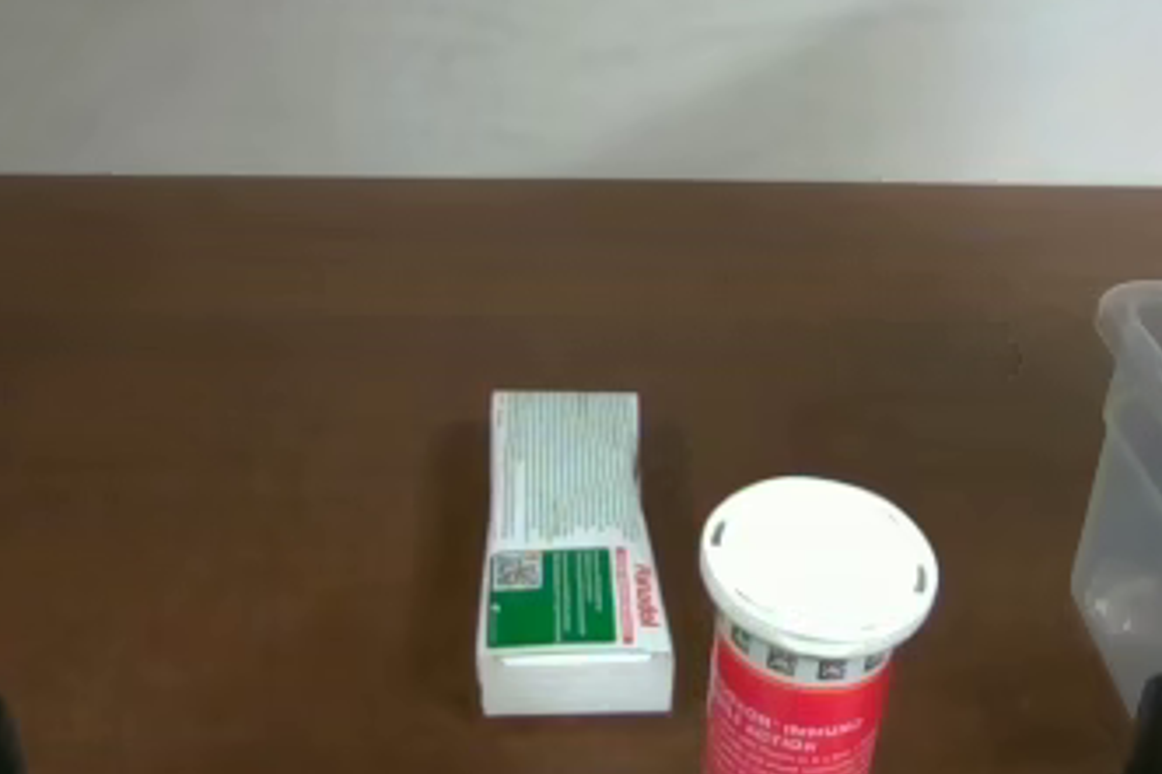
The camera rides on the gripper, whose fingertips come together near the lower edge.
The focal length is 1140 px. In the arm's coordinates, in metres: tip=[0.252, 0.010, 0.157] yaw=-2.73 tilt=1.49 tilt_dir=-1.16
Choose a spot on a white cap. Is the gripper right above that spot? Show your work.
White cap: at (817, 555)
Going straight down, the gripper lands: below the picture
Offset right in the picture: about 0.035 m
Offset up in the picture: about 0.060 m
Picture right, in the arm's axes = (cos(yaw), sin(yaw)) = (cos(-2.73), sin(-2.73)) = (-0.916, -0.400)
Picture up, in the arm's axes = (-sin(yaw), cos(yaw)) = (0.400, -0.916)
Move = offset right * picture right + offset up * picture up = 0.035 * (-0.916, -0.400) + 0.060 * (0.400, -0.916) = (-0.008, -0.069) m
Goal = tip + move = (0.252, 0.010) + (-0.008, -0.069) = (0.244, -0.059) m
Distance to move = sqrt((-0.008)^2 + (-0.069)^2) = 0.069 m
Lined up (within 0.02 m)? 0.069 >= 0.02, so no
